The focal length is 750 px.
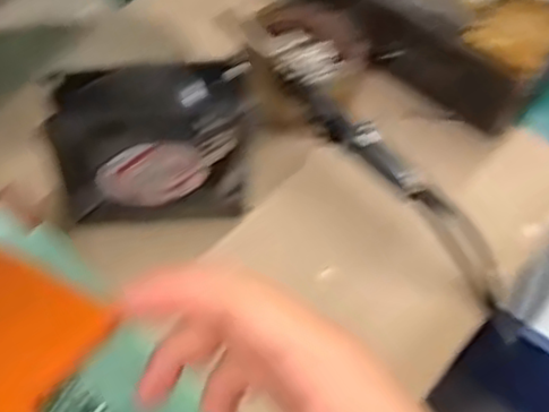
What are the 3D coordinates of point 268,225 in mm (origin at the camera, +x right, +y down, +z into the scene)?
(-5, 13, 510)

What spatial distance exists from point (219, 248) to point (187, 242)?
0.02 m

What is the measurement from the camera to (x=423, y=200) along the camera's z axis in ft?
1.54

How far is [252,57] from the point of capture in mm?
496

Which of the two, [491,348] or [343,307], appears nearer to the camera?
[343,307]

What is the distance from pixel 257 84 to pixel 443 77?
5.15 inches

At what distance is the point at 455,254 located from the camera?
1.576ft

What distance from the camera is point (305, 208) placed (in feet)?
1.66

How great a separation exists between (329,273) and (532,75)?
17.4 centimetres

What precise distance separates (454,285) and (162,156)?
0.648ft

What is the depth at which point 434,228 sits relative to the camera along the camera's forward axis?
1.562 feet

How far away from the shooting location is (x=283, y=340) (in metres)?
0.28

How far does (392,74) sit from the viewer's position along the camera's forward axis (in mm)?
562

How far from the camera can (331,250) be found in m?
0.51

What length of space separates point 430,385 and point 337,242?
0.10 m

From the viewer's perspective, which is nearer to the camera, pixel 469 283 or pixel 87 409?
pixel 87 409

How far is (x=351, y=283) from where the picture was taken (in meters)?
0.51

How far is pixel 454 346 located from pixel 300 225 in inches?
4.73

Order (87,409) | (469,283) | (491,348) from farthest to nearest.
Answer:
1. (491,348)
2. (469,283)
3. (87,409)

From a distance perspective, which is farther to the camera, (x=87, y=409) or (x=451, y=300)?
(x=451, y=300)

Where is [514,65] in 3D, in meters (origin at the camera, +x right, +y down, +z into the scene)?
(0.145, -0.087, 0.494)

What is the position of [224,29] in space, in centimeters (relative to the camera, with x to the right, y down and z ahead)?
(-3.5, -12.1, 51.3)

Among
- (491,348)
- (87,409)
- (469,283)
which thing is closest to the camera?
(87,409)
